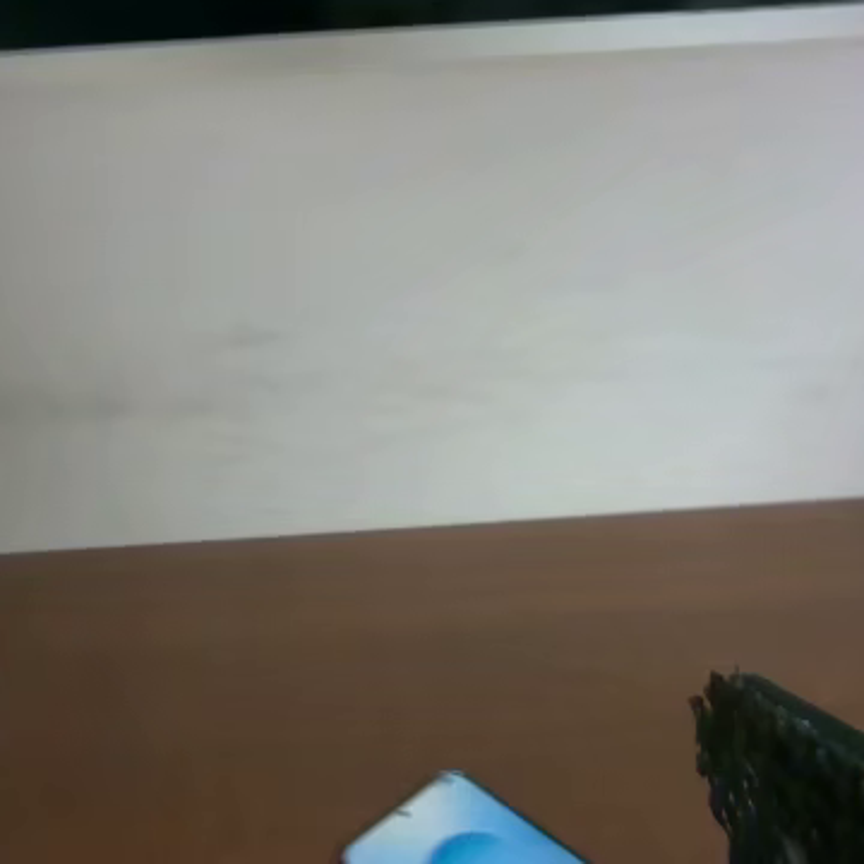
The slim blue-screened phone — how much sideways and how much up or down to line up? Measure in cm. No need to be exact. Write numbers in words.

right by four centimetres, down by twenty-four centimetres

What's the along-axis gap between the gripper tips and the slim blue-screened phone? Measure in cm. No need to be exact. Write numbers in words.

sixteen centimetres

